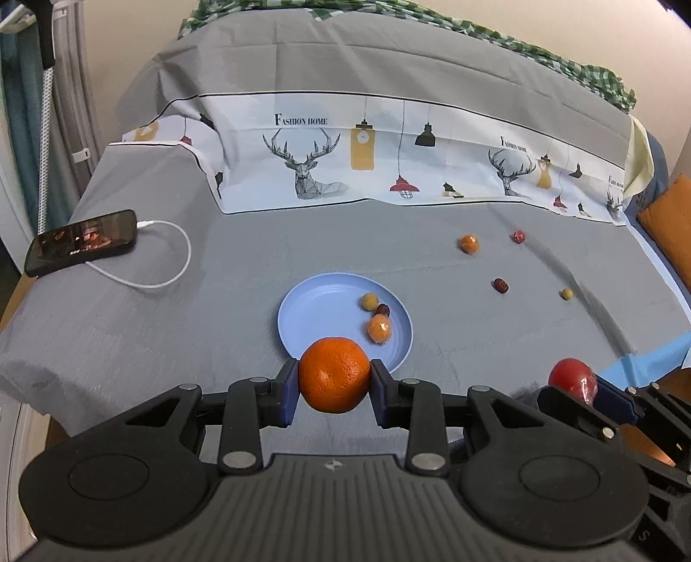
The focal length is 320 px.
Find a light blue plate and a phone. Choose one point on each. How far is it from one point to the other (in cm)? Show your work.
Light blue plate: at (311, 320), depth ≈ 47.8 cm
Phone: at (82, 242), depth ≈ 29.6 cm
Gap in the image plane ≈ 28.8 cm
Depth gap = 47.8 − 29.6 = 18.2 cm
Total distance = √(gap in the image plane² + depth gap²) = √(28.8² + 18.2²) = 34.1 cm
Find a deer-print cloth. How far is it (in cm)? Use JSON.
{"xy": [389, 164], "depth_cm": 78.1}
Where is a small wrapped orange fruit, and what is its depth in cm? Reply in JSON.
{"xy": [379, 330], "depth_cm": 45.6}
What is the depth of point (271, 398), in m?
0.098
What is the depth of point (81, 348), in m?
0.236
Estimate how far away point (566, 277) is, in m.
0.614
